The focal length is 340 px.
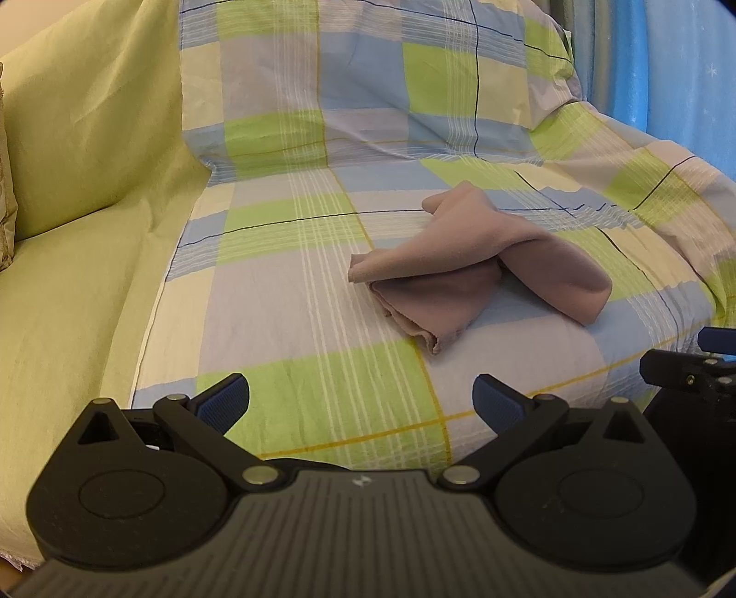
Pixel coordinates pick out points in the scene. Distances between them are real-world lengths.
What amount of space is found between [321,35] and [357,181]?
0.866 feet

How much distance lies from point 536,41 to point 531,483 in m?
0.89

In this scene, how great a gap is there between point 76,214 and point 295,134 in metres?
0.47

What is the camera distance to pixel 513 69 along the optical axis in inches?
22.92

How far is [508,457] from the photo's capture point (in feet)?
0.21

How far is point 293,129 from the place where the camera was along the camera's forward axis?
521 millimetres

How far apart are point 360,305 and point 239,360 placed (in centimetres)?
10.9

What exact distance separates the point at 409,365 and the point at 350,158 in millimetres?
457

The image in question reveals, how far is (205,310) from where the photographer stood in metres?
0.29

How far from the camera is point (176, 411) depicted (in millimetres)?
80

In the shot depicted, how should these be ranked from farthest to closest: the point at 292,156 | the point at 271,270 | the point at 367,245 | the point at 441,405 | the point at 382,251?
the point at 292,156, the point at 367,245, the point at 271,270, the point at 382,251, the point at 441,405

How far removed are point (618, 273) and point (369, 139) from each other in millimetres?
464

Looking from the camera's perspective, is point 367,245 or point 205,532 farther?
point 367,245

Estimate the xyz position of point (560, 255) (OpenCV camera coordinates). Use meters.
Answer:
(0.163, -0.031, 0.244)

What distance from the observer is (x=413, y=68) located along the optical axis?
53.0 cm

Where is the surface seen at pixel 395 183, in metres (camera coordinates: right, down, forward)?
(0.054, -0.172, 0.514)

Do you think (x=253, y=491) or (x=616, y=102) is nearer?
(x=253, y=491)

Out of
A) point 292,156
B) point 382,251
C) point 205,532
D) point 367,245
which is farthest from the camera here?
point 292,156

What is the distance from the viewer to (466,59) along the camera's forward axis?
0.55m

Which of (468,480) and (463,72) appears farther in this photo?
(463,72)

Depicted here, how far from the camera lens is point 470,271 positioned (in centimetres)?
28.7

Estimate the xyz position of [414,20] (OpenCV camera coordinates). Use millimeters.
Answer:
(99, -505, 480)

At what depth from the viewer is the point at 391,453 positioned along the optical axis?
204mm
